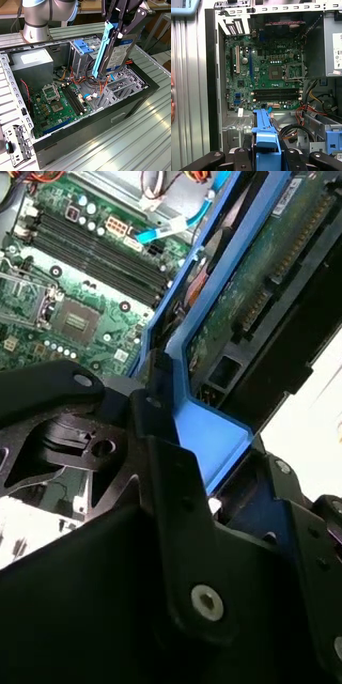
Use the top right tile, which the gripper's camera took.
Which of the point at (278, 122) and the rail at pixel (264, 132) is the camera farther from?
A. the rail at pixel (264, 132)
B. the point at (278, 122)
B
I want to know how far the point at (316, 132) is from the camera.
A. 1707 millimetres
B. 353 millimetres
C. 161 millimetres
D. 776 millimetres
B
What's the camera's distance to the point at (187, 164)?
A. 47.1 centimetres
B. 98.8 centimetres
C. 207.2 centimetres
A
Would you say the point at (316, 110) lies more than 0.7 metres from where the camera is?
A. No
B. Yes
A
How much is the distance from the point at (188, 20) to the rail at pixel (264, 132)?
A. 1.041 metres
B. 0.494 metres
B
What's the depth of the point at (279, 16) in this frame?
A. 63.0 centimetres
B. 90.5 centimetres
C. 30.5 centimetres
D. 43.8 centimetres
C
